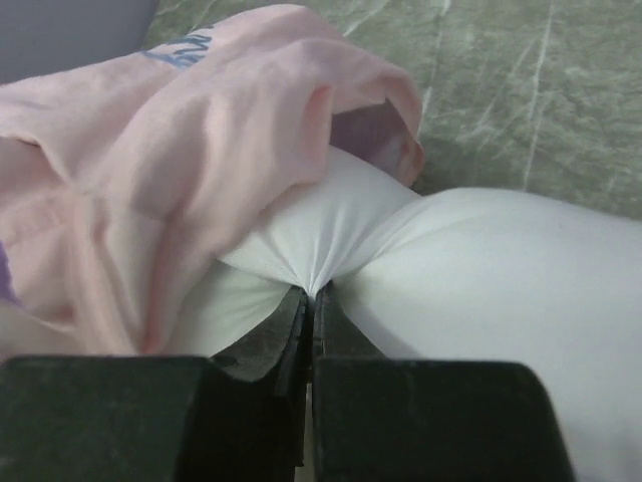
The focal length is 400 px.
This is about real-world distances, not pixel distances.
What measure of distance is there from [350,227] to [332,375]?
12.5 cm

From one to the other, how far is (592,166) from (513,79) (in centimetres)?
10.8

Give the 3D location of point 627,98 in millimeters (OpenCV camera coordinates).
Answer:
(251, -118, 328)

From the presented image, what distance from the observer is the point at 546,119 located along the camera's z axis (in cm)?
35.1

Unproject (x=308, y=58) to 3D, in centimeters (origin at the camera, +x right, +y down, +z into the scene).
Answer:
(-0.9, -8.2, 17.9)

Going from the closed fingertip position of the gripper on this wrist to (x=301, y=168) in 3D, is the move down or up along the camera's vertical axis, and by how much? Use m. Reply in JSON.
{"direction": "up", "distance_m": 0.048}

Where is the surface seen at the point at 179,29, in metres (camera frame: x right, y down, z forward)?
(-0.219, -0.305, 0.569)

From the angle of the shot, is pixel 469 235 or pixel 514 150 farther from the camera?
pixel 514 150

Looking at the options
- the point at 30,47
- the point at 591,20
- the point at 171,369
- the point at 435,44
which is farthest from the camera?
the point at 30,47

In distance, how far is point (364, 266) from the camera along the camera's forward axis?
0.16 metres

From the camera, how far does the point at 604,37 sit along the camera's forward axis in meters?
0.34

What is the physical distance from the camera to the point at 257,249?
15.8 cm

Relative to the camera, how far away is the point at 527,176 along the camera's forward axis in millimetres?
351

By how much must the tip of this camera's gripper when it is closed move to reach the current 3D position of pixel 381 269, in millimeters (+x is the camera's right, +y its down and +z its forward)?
(26, -6, 6)

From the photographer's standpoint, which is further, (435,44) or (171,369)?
(435,44)

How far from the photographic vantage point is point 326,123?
17.2cm

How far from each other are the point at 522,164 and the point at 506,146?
0.89 inches

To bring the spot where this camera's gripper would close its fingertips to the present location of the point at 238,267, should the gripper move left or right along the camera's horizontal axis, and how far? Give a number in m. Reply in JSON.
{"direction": "left", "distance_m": 0.032}

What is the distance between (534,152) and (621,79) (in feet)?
0.29

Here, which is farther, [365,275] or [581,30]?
[581,30]

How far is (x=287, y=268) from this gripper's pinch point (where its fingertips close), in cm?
1.3

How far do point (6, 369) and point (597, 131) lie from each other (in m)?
0.41

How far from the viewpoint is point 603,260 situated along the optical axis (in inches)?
6.13

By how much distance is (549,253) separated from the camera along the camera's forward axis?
0.16m

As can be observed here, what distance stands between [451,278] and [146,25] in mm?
661

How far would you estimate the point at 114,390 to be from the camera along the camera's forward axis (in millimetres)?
33

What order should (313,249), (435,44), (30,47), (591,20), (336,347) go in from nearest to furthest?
(336,347), (313,249), (591,20), (435,44), (30,47)
